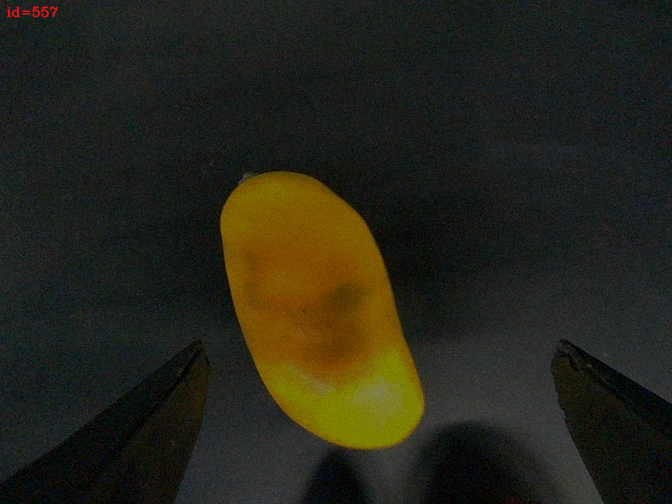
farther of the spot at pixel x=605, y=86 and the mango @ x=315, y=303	The spot at pixel x=605, y=86
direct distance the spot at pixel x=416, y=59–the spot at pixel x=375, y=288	13.8 centimetres
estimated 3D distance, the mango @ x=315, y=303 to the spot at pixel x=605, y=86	19.2 centimetres
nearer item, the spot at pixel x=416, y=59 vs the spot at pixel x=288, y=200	The spot at pixel x=288, y=200
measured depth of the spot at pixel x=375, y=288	15.6 centimetres
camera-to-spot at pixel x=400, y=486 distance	18.7 centimetres
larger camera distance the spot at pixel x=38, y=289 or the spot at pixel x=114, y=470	The spot at pixel x=38, y=289
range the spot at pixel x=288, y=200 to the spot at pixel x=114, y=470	11.8 centimetres
